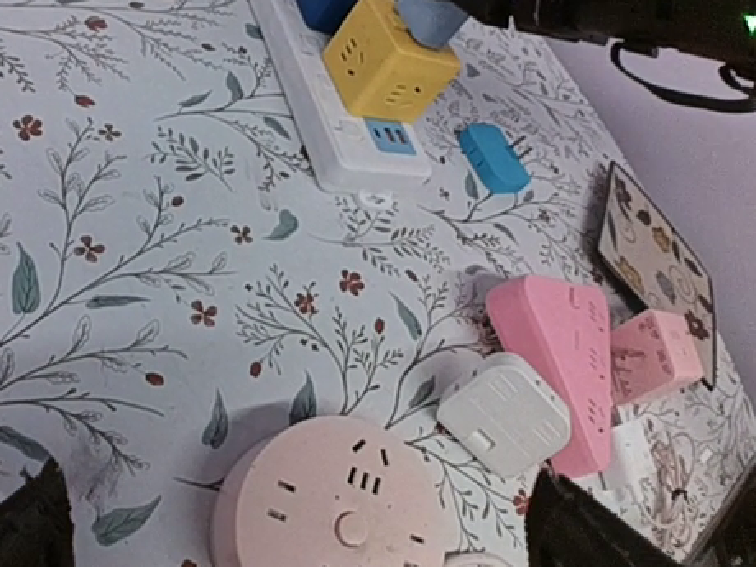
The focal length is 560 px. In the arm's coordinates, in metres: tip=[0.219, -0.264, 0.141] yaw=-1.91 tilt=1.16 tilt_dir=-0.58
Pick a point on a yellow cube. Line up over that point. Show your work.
Yellow cube: at (385, 73)
Spot straight below the gripper: (134, 547)
Gap right in the picture ≈ 0.091 m
Gap up in the picture ≈ 0.256 m
Picture right, in the arm's axes = (cos(yaw), sin(yaw)) = (cos(-1.91), sin(-1.91)) = (-0.333, -0.943)
Picture up, in the arm's axes = (-sin(yaw), cos(yaw)) = (0.943, -0.333)
Move = gap right * picture right + gap up * picture up = 0.091 * (-0.333, -0.943) + 0.256 * (0.943, -0.333) = (0.211, -0.171) m
Target = tip + move = (0.219, -0.264) + (0.211, -0.171) = (0.430, -0.435) m
Length of the move = sqrt(0.211^2 + (-0.171)^2) = 0.272 m
Lined up to begin with (within 0.02 m)? 0.272 >= 0.02, so no
